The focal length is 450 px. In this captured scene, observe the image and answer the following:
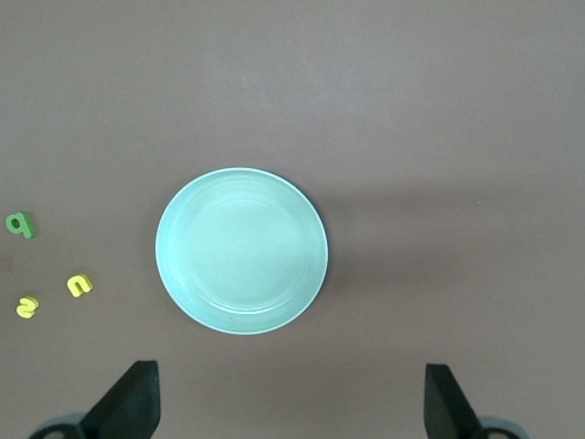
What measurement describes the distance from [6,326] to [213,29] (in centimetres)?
45.0

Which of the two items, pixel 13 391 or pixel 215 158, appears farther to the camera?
pixel 13 391

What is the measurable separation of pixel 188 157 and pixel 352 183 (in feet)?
0.633

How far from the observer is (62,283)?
22.82 inches

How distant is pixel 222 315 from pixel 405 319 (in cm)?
22.2

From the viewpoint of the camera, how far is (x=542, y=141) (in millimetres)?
492

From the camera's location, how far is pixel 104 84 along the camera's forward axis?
52.9 centimetres

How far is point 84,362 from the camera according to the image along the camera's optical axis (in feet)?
1.959

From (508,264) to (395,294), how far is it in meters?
0.140

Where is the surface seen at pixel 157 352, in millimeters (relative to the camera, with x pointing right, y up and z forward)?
(-169, -167, 585)

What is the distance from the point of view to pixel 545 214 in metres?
0.506

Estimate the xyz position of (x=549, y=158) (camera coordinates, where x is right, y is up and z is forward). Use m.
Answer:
(0.295, 0.070, 0.495)

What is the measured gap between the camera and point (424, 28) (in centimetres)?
48.3

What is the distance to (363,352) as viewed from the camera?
55.8 centimetres

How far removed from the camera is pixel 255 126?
521mm

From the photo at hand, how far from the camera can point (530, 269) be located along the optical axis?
0.520 m

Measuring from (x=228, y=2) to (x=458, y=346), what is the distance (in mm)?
484

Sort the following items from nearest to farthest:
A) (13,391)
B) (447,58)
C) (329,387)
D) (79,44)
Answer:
(447,58)
(79,44)
(329,387)
(13,391)

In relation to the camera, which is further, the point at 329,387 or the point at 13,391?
the point at 13,391

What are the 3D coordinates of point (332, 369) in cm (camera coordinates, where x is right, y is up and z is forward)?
(5.1, -18.8, 56.7)

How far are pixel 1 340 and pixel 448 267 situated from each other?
56.8 centimetres

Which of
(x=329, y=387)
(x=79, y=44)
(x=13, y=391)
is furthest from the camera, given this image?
(x=13, y=391)
